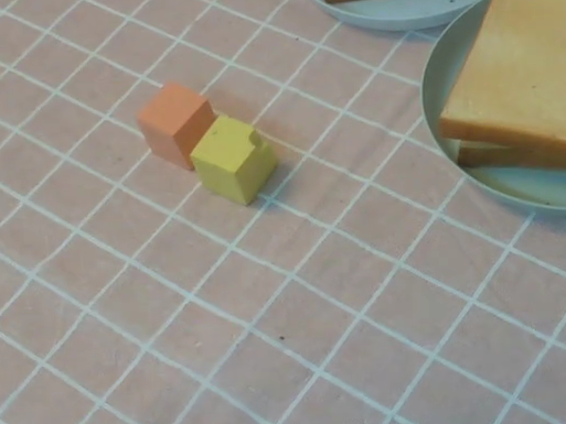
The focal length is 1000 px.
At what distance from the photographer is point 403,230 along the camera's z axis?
585 mm

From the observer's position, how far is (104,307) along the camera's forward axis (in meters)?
0.60

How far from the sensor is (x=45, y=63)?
73.4 centimetres

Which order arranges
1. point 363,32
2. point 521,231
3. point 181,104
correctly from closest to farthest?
1. point 521,231
2. point 181,104
3. point 363,32

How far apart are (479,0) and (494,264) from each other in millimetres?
189

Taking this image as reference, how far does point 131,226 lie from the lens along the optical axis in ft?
2.07

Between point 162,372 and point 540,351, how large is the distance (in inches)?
8.20

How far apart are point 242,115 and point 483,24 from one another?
0.548 feet

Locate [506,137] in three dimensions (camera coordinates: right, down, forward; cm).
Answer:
(12.6, -4.2, 56.2)

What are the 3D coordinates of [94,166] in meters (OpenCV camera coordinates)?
(-0.124, -0.030, 0.665)

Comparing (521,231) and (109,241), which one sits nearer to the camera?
(521,231)

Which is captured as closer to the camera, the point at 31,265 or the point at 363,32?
the point at 31,265

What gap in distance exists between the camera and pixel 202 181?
2.074 feet

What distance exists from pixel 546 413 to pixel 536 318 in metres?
0.06

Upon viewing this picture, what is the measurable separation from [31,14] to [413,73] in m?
0.30

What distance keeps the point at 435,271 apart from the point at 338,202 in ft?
0.26

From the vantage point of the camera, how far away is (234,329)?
57.0 cm

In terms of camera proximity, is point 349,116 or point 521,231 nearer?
point 521,231

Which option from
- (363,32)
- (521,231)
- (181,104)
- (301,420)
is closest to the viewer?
(301,420)

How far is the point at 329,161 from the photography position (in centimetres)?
62.7

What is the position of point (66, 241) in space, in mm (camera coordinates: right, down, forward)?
(-136, 19, 633)

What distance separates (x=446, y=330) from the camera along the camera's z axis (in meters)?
0.54

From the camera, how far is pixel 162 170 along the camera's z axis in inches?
25.66
